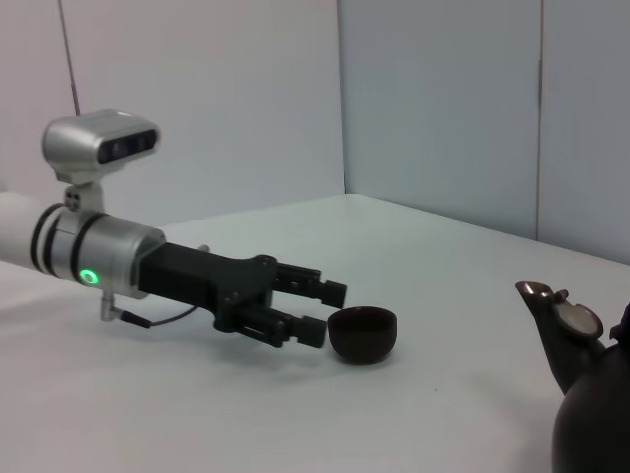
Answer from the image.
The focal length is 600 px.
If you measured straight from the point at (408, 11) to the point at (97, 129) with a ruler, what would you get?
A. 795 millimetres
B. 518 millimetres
B. 518 millimetres

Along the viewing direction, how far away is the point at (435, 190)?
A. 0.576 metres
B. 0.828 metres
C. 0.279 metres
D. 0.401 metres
B. 0.828 metres

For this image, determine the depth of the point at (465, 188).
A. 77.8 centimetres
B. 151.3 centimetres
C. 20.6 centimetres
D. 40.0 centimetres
A. 77.8 centimetres

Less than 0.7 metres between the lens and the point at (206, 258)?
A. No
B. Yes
B. Yes

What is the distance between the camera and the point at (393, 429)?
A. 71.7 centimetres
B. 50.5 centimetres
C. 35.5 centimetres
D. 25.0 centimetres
C. 35.5 centimetres

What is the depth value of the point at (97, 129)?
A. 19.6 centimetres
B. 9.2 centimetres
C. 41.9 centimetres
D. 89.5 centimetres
C. 41.9 centimetres

